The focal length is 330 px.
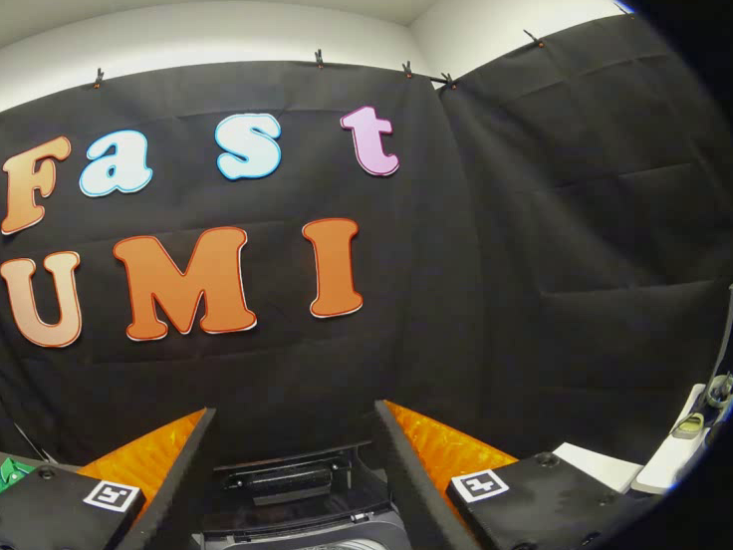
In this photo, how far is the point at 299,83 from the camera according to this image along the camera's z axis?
999 mm

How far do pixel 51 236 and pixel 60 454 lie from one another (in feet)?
3.133

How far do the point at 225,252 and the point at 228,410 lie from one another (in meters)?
0.554

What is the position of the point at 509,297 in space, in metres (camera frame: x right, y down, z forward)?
(0.517, 0.086, 1.088)

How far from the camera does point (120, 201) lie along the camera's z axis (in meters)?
0.748

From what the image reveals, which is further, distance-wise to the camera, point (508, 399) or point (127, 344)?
point (508, 399)

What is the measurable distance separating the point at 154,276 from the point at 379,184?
0.796 m

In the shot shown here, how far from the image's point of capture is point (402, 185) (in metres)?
1.117

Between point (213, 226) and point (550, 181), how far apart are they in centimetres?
109.8

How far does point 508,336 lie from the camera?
42.93 inches

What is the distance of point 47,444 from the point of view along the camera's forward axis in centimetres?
58.0

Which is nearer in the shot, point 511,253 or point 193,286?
point 193,286

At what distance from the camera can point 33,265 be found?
23.99 inches

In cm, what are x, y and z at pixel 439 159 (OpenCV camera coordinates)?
(30.3, -50.1, 117.5)

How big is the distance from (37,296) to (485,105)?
5.863ft

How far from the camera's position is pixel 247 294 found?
89.0cm

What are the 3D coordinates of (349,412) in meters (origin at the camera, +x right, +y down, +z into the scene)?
(-0.037, 0.521, 0.995)

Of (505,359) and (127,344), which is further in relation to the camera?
(505,359)

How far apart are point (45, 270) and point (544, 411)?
1.775m

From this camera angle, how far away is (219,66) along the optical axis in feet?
2.894

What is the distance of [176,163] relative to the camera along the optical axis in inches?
32.38
